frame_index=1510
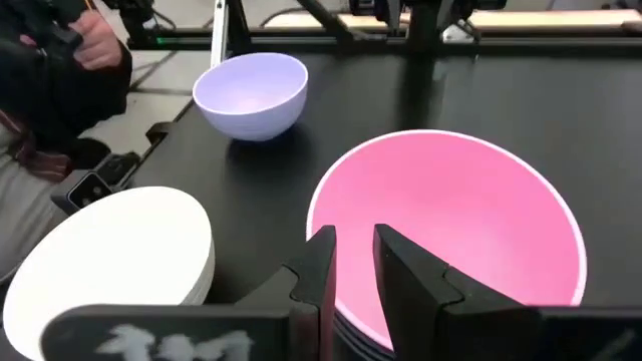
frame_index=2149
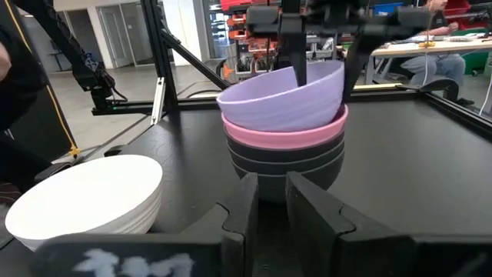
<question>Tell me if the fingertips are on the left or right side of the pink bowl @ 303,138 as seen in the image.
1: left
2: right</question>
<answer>1</answer>
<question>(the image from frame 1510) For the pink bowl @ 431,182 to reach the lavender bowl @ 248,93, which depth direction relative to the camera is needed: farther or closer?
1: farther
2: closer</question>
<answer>1</answer>
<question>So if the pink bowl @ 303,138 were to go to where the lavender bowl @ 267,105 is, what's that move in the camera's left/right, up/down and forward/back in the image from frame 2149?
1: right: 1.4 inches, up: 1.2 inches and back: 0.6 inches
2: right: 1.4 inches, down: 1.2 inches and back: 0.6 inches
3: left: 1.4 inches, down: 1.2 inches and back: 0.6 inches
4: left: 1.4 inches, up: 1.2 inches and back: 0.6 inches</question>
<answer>4</answer>
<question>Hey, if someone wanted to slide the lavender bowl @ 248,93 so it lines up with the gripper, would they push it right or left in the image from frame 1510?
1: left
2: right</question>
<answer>2</answer>
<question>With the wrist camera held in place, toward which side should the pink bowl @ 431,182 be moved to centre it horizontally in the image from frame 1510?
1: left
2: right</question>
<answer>1</answer>
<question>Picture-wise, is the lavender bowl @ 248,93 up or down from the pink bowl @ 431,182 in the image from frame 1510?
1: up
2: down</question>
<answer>1</answer>
